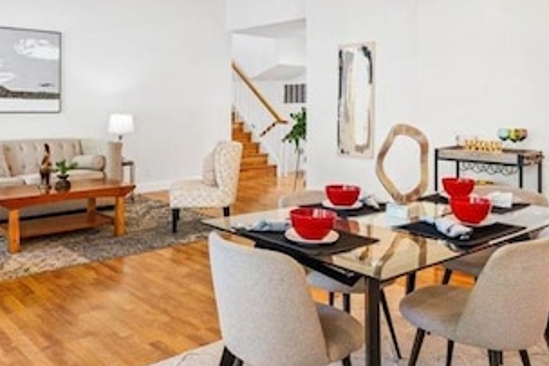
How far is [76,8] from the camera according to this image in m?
6.81

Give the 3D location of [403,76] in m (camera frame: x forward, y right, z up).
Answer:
(5.88, 1.40, 1.18)

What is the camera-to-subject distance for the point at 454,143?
501cm

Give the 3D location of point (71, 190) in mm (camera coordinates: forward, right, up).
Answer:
(4996, -1895, -54)

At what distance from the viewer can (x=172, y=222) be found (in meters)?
5.63

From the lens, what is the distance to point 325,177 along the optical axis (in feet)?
22.7

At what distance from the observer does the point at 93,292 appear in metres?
3.82

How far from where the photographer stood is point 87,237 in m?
5.20

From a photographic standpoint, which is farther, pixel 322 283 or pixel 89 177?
pixel 89 177

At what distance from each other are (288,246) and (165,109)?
6196 millimetres

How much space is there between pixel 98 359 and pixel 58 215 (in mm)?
3206

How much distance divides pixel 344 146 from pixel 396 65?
3.96ft

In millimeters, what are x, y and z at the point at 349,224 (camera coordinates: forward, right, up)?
(2423, 319, -168)

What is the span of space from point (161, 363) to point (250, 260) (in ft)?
4.32

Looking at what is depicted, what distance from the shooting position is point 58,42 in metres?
6.70

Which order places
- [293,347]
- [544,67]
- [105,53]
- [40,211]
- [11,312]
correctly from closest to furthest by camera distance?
[293,347], [11,312], [544,67], [40,211], [105,53]

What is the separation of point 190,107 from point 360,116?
2.94 meters

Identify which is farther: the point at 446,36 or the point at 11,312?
the point at 446,36

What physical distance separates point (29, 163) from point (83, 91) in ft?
4.34

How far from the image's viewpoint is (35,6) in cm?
644

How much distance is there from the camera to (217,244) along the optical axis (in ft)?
6.22

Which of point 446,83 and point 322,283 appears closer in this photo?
point 322,283

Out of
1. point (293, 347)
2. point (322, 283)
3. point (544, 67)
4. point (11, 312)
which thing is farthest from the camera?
point (544, 67)
